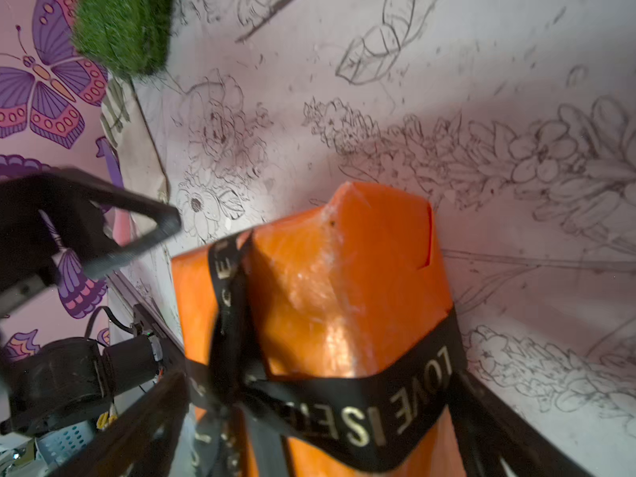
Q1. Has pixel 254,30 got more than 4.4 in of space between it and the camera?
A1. Yes.

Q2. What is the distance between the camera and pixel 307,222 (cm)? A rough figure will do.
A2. 8 cm.

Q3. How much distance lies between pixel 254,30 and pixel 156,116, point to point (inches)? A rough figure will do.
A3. 8 in.

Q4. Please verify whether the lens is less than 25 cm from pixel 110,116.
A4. No.

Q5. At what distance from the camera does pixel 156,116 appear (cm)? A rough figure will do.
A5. 34 cm.

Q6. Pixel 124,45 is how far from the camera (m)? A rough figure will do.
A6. 0.31 m.

